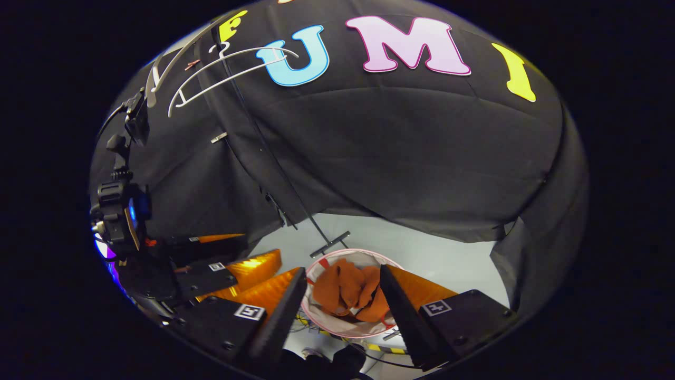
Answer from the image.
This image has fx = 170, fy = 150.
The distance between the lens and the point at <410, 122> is 53.9 centimetres.
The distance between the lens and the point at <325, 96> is 57.0 centimetres.
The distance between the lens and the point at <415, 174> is 73.3 centimetres.
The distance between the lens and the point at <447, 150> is 55.9 centimetres.
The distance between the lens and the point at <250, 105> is 67.6 centimetres.
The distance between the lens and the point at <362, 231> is 124.4 centimetres.
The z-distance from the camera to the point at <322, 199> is 127.7 centimetres.
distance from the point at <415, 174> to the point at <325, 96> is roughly 56.3 centimetres
